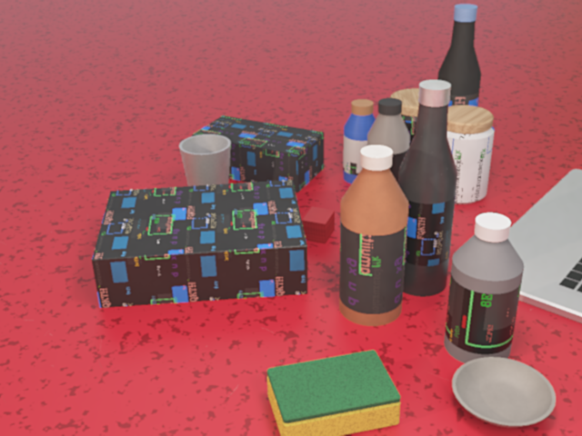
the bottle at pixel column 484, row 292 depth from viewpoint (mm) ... 663
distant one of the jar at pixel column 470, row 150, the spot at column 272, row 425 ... jar at pixel column 470, row 150
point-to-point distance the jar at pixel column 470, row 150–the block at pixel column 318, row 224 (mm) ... 224
